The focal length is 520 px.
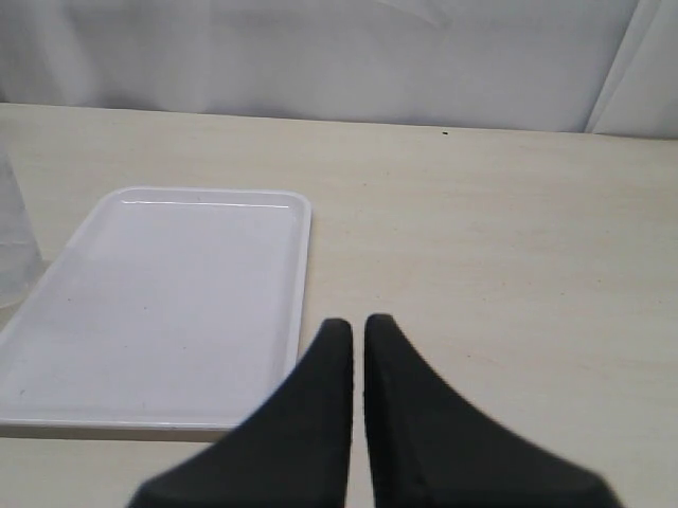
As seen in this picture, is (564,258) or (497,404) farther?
(564,258)

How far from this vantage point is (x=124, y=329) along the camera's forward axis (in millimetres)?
380

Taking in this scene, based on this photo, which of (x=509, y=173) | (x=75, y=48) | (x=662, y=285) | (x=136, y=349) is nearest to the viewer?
(x=136, y=349)

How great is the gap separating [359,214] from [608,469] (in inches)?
11.59

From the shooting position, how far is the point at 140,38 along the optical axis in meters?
0.67

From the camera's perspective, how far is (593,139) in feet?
2.19

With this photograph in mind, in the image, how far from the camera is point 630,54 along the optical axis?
604 millimetres

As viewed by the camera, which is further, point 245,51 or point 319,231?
point 245,51

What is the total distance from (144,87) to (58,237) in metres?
0.31

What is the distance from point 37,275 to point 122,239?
0.235 feet

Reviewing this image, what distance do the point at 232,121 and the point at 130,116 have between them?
13.6 cm

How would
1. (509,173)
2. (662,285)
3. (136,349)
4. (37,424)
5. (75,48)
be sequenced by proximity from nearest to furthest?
(37,424) → (136,349) → (662,285) → (509,173) → (75,48)

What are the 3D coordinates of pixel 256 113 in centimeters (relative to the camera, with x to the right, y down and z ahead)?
(-11.0, -16.3, 71.3)

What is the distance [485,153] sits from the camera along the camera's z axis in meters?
0.63

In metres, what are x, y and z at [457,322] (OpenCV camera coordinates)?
(0.090, 0.067, 0.393)

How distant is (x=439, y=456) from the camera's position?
0.200 feet

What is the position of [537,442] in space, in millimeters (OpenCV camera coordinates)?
(119, 125, 314)

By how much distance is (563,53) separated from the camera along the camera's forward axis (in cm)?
61.4

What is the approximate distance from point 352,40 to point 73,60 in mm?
370

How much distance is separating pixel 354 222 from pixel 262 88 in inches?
11.21

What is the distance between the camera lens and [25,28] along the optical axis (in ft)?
2.19

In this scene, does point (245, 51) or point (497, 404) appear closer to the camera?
point (497, 404)

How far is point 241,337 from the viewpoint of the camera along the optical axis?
37.6cm
